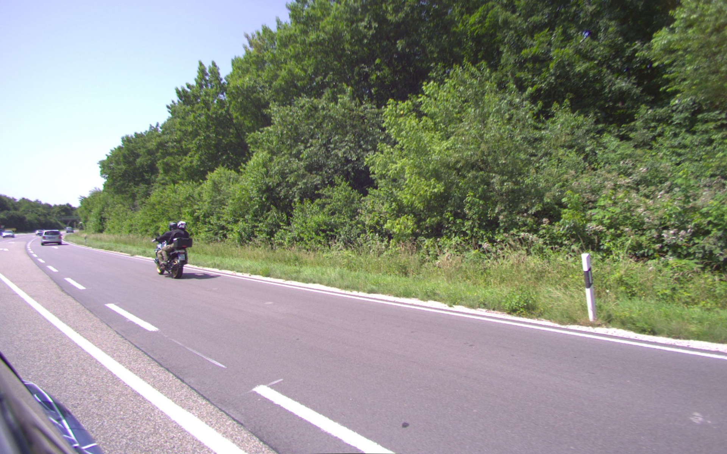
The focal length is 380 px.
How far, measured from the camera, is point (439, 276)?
954 centimetres

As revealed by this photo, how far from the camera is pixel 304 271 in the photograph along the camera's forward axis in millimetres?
11845

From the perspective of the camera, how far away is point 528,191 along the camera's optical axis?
10.7m

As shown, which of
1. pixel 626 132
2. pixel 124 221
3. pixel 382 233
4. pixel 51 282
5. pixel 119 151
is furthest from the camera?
pixel 119 151

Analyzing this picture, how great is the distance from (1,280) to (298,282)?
9.37m

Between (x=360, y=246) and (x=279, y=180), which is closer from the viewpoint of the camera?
(x=360, y=246)

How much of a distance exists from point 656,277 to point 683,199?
278cm

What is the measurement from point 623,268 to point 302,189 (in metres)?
15.3

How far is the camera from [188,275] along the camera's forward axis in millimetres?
10486

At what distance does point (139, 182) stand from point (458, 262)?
82735mm

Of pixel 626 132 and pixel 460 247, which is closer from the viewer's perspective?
pixel 460 247

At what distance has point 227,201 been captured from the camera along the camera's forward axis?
23.6m

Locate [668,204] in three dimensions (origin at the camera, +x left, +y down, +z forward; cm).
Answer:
(-699, -46, 849)

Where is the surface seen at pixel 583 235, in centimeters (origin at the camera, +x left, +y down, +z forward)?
(-559, 25, 935)

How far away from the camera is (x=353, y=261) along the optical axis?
12688 millimetres

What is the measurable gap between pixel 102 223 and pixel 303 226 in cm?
6120

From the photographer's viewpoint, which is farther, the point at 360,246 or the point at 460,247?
the point at 360,246

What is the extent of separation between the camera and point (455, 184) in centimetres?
1275

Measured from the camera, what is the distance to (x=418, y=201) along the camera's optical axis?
12.3m

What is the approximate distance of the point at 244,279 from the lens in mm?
11165

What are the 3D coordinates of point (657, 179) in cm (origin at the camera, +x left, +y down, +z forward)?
(-822, -124, 1036)

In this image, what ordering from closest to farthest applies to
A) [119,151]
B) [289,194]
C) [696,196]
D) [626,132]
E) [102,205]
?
1. [696,196]
2. [626,132]
3. [289,194]
4. [102,205]
5. [119,151]

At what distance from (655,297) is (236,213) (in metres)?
20.6
